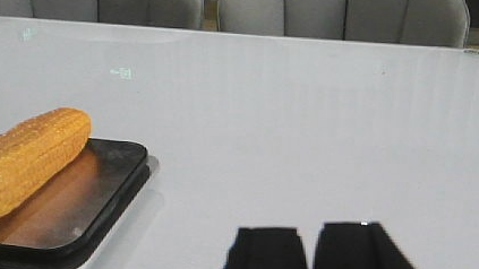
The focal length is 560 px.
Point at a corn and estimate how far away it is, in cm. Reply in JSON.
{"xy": [1, 173], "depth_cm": 36.0}
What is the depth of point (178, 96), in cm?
65.9
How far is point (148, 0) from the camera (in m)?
1.13
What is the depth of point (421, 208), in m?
0.47
